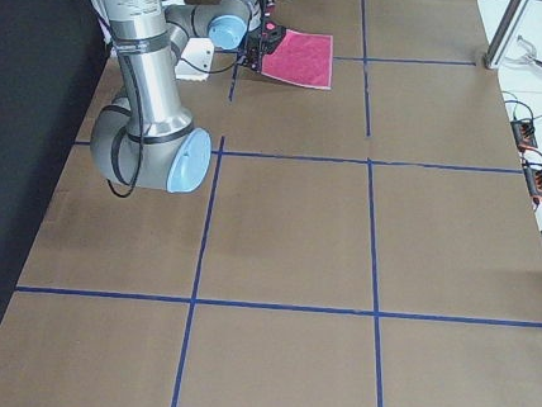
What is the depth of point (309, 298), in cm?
102.6
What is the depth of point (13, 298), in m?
1.024
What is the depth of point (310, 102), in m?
1.361
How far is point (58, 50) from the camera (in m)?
1.328
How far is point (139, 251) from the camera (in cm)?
108.7
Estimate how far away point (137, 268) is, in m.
1.064
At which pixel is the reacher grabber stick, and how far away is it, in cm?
(531, 57), 159.4 cm
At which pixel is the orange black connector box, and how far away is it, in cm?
(523, 131), 137.8 cm
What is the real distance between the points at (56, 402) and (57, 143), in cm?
74.0
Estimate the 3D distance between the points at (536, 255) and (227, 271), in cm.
71.5
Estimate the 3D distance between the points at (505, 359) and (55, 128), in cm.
129.1
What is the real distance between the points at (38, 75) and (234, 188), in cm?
60.3
